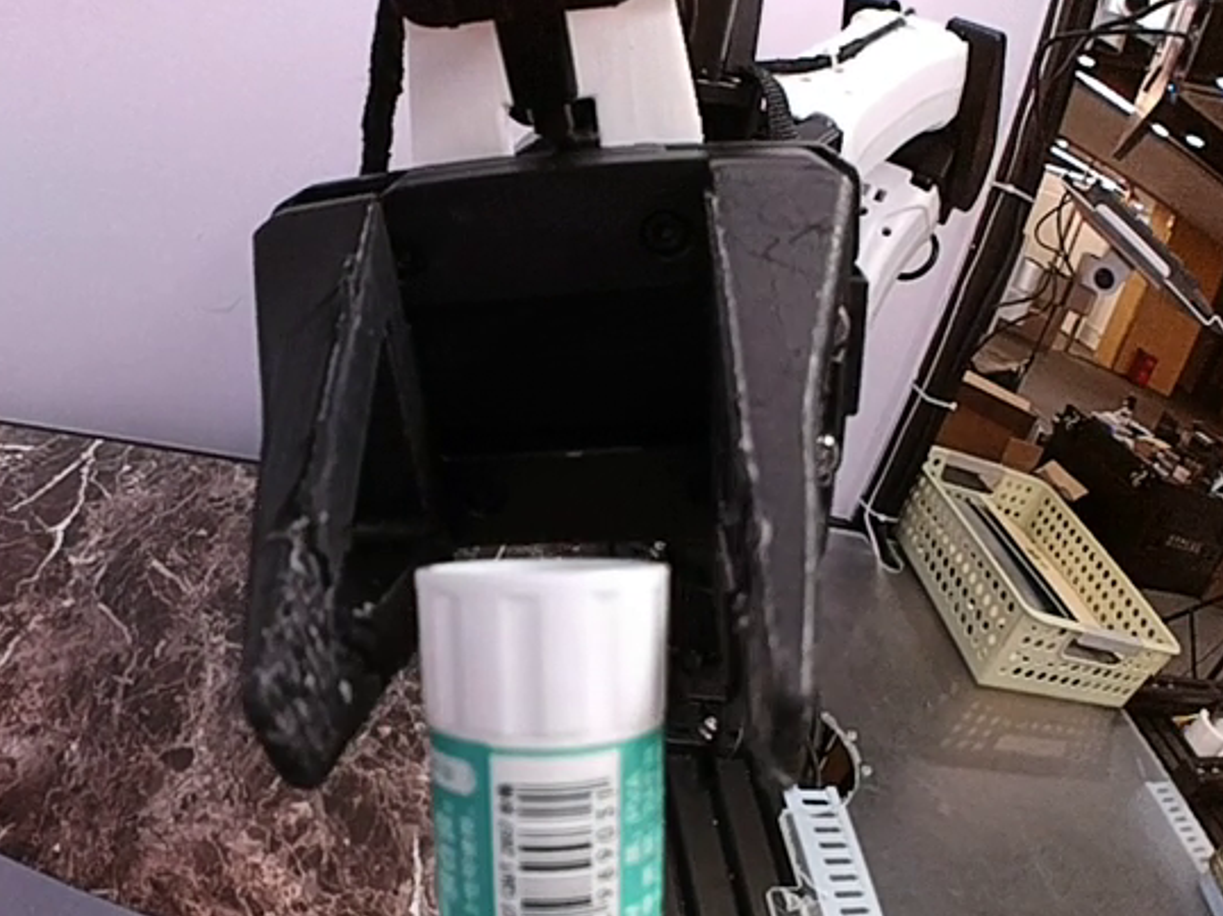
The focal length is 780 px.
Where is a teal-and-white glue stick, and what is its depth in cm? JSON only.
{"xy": [544, 653], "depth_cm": 6.3}
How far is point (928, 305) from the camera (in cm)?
60.2
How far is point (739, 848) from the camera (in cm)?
38.0
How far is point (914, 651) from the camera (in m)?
0.569
